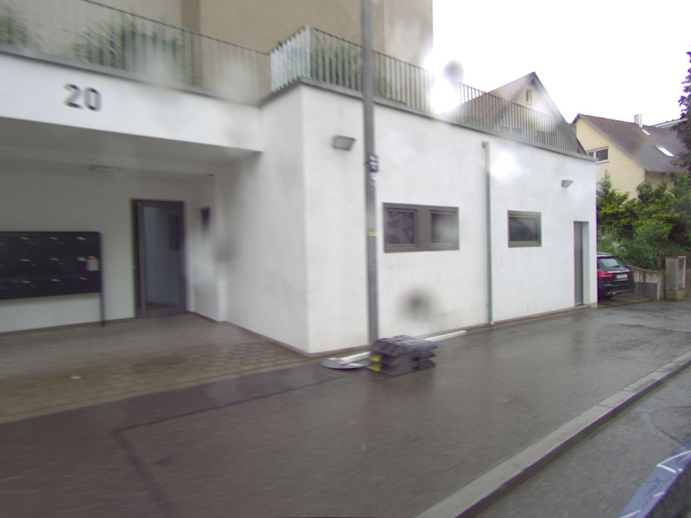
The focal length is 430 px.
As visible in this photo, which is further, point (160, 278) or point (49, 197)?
point (160, 278)

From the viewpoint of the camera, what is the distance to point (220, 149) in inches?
241

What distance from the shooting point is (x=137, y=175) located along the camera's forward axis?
7.16 meters

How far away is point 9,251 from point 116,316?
1879 mm

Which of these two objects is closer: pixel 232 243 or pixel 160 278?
pixel 232 243

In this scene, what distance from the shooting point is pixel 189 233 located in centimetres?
818

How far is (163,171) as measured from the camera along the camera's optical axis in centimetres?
683

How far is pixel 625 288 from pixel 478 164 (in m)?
7.48

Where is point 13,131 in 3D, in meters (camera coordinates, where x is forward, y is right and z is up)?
(4.80, -3.85, 1.43)

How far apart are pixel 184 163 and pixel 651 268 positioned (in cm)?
1358

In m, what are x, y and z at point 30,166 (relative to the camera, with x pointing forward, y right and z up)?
(6.05, -4.60, 1.30)

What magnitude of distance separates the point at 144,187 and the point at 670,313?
12.1m

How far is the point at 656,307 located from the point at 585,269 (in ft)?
6.87

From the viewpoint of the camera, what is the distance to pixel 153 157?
6409 mm

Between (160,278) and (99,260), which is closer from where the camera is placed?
(99,260)

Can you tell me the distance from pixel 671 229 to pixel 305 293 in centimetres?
1405

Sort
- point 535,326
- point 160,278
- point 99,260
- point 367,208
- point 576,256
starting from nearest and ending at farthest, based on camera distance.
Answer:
point 367,208
point 99,260
point 535,326
point 160,278
point 576,256

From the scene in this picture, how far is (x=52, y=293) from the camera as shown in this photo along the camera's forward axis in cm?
652

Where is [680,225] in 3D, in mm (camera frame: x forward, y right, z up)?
(15299, 11545, 1135)

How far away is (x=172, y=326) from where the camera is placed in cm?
709

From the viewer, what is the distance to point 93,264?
6950 mm

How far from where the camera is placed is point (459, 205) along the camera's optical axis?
7677mm

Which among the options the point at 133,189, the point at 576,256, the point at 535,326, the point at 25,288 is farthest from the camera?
the point at 576,256
